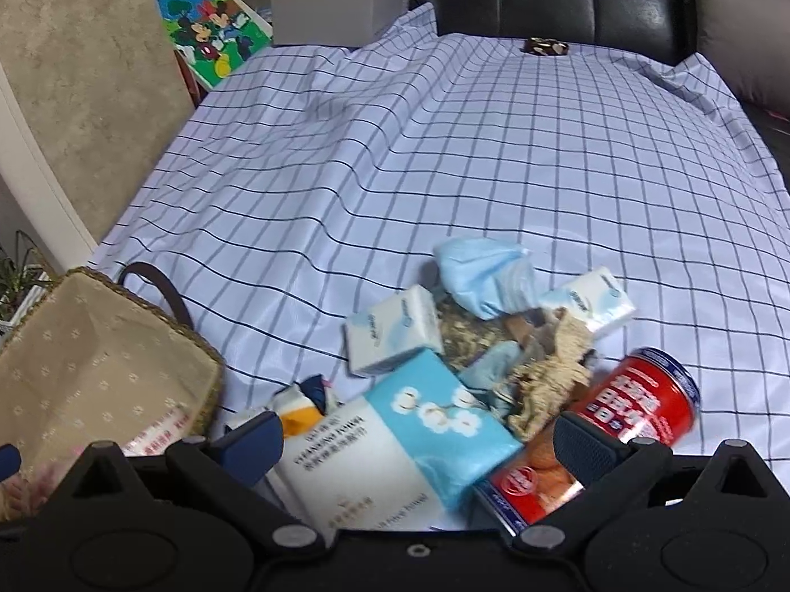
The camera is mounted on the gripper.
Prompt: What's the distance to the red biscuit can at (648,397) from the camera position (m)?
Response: 0.23

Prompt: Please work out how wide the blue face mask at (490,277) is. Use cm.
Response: 7

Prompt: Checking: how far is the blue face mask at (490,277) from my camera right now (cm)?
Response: 31

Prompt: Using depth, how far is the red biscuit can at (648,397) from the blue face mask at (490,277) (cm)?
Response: 14

